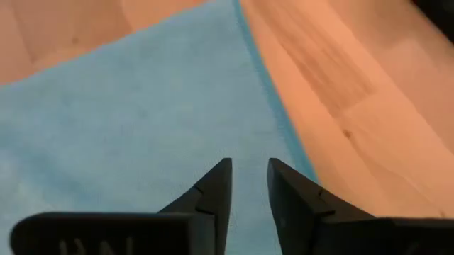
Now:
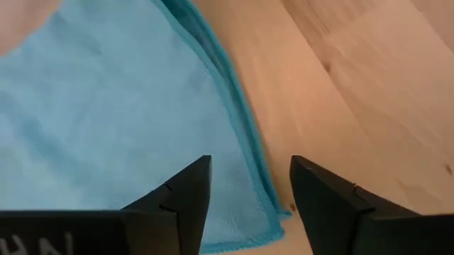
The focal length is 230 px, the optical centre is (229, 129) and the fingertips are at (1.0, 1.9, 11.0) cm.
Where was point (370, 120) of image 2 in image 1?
[383, 176]
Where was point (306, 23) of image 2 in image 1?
[326, 98]
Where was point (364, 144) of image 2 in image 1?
[381, 195]
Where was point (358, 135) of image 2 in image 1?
[374, 188]
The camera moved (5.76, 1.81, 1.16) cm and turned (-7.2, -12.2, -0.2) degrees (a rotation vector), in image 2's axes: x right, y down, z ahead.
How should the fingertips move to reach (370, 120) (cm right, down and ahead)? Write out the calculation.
In image 1: (383, 176)
Lens distortion: small
Without the rotation = (383, 176) rotated by (7.2, 12.2, 0.2) degrees = (463, 153)
Shift in x = 463 - 370 = 93 px
Pixels from centre = 463 - 229 = 234 px
Depth = (focal length * move right - pixels from centre * move ahead) / shift = (230 * 5.76 - 234 * 1.16) / 93 = (1324.8 - 271.44) / 93 = 1053.36 / 93 = 11.3 cm
Right of the camera = (x - centre x) * depth / focal length = (370 - 229) * 11.3 / 230 = 6.9 cm
Down from the camera = (y - centre y) * depth / focal length = (120 - 129) * 11.3 / 230 = -0.4 cm
From the fingertips = (right, down, depth) - fingertips = (6.9, -0.4, 11.3) - (1.0, 1.9, 11.0) = (5.9, -2.3, 0.3) cm
Between the fingers? no
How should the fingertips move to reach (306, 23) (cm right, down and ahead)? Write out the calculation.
In image 1: (326, 98)
Lens distortion: small
Without the rotation = (326, 98) rotated by (7.2, 12.2, 0.2) degrees = (395, 62)
Shift in x = 395 - 306 = 89 px
Pixels from centre = 395 - 229 = 166 px
Depth = (focal length * move right - pixels from centre * move ahead) / shift = (230 * 5.76 - 166 * 1.16) / 89 = (1324.8 - 192.56) / 89 = 1132.24 / 89 = 12.7 cm
Right of the camera = (x - centre x) * depth / focal length = (306 - 229) * 12.7 / 230 = 4.3 cm
Down from the camera = (y - centre y) * depth / focal length = (23 - 129) * 12.7 / 230 = -5.9 cm
From the fingertips = (right, down, depth) - fingertips = (4.3, -5.9, 12.7) - (1.0, 1.9, 11.0) = (3.3, -7.8, 1.7) cm
Between the fingers? no
